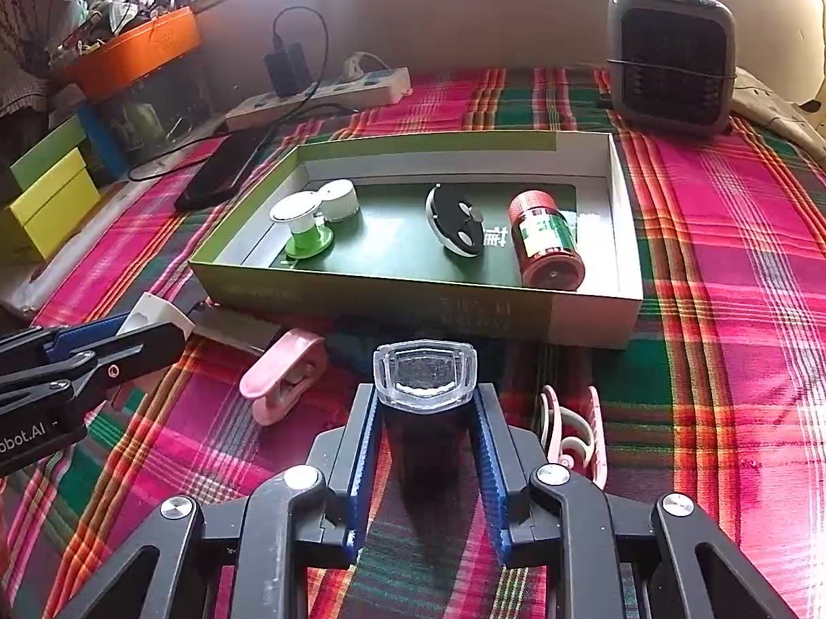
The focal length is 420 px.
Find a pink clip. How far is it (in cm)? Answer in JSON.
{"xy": [297, 361], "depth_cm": 17.9}
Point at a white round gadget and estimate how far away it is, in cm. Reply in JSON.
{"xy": [339, 196], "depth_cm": 27.3}
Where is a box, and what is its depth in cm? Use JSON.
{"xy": [407, 281], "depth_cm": 18.0}
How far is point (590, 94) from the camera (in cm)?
39.9
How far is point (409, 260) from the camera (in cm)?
24.2
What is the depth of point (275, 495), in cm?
7.2
